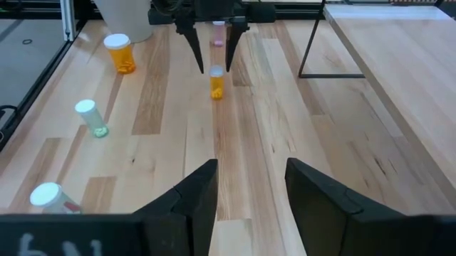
Find the true width of the orange bottle near (117, 43).
Answer: 4.1 centimeters
the pink bottle near (219, 27) vs the orange bottle near (117, 43), which is further away
Answer: the pink bottle
How far is the orange bottle near (117, 43) to the pink bottle near (219, 27)?
Answer: 23.2 centimeters
